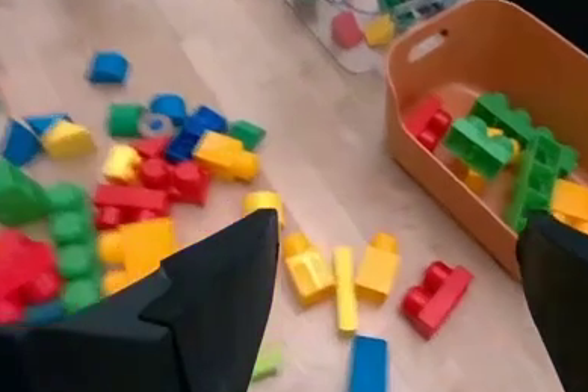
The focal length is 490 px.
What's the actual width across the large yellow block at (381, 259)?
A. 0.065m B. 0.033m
B
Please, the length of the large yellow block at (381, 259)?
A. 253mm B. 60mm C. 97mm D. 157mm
B
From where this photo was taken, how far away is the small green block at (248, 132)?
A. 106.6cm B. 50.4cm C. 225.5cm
B
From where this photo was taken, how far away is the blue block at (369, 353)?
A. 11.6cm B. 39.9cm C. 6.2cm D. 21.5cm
B
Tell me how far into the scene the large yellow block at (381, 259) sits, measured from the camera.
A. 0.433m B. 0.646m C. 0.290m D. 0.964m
A
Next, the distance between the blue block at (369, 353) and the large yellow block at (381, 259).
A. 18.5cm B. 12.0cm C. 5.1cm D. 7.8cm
D
